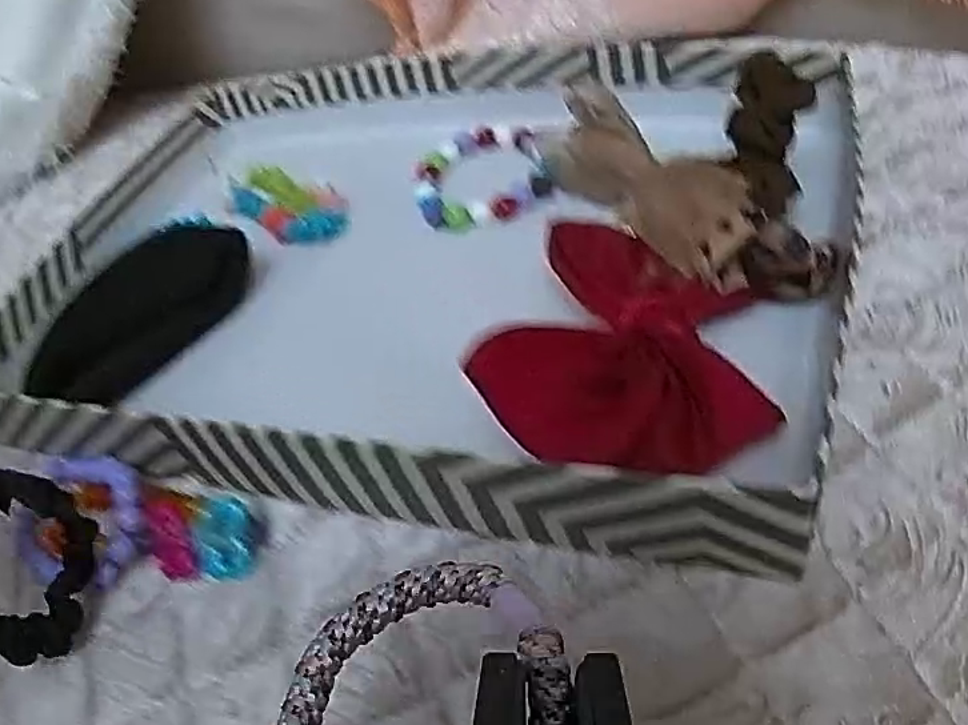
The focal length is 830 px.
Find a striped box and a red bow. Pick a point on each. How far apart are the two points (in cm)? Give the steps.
Striped box: pixel (674, 521), depth ≈ 18.3 cm
Red bow: pixel (638, 395), depth ≈ 20.6 cm
Difference across the image ≈ 3.1 cm
Depth difference = 20.6 - 18.3 = 2.3 cm
Distance = √(difference across the image² + depth difference²) = √(3.1² + 2.3²) = 3.9 cm
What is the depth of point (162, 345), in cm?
28.7
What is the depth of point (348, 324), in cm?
28.6
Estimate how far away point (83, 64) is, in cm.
44.3
